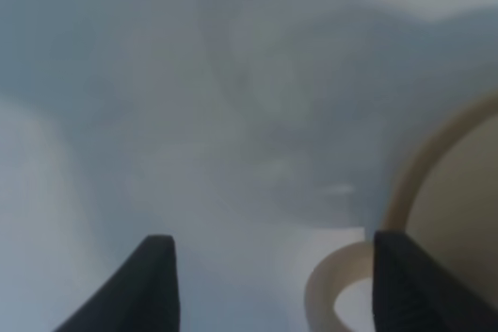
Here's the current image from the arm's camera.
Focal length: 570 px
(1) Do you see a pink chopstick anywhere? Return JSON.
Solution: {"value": false}
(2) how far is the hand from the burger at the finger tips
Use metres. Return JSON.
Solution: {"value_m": null}
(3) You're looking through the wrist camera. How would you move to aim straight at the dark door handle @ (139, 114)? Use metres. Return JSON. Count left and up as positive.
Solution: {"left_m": null, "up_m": null}
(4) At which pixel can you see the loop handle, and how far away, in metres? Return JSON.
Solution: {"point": [319, 298], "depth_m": 0.21}
